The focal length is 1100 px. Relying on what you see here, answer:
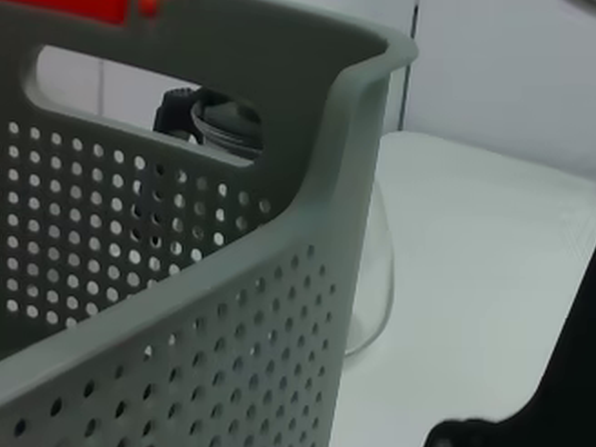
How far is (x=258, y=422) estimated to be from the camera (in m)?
0.325

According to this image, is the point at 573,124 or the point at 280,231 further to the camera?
the point at 573,124

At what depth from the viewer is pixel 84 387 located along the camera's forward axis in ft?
0.788

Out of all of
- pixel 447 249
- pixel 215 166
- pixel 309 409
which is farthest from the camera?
pixel 447 249

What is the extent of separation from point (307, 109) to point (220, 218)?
0.062m

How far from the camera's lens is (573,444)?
0.265 metres

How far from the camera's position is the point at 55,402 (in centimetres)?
23.5

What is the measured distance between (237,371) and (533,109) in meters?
0.652

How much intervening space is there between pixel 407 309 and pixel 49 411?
40.1 cm

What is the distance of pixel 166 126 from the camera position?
57.1 centimetres

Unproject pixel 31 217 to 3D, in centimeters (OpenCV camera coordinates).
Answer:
(-11.1, -0.2, 47.6)

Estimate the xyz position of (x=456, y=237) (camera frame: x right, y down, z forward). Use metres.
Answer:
(0.105, 0.009, 0.731)

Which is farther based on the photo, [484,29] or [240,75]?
[484,29]

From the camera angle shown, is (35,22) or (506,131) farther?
(506,131)

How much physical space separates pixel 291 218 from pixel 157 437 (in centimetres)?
6.9

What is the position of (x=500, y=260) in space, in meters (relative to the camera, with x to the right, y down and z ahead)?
(0.129, 0.023, 0.698)

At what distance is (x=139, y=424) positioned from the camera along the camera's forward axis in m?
0.264

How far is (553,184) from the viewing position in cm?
85.4

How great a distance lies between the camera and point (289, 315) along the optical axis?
32.5 cm

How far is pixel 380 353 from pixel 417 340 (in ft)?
0.090

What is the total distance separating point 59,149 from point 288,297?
17.6 centimetres

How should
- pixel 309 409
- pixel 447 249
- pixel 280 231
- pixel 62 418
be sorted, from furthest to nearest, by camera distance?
pixel 447 249 > pixel 309 409 > pixel 280 231 > pixel 62 418

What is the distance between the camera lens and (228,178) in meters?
0.429
